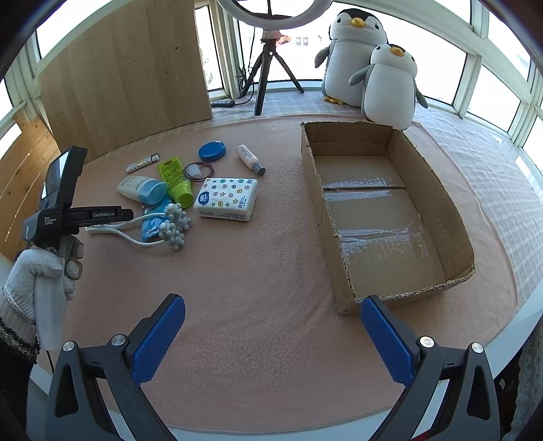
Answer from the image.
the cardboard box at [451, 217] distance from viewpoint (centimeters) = 19.0
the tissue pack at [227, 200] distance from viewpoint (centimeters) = 25.3
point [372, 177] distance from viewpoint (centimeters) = 29.1
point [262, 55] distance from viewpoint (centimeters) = 35.1
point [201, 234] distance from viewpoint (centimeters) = 26.4
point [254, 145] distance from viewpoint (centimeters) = 35.7
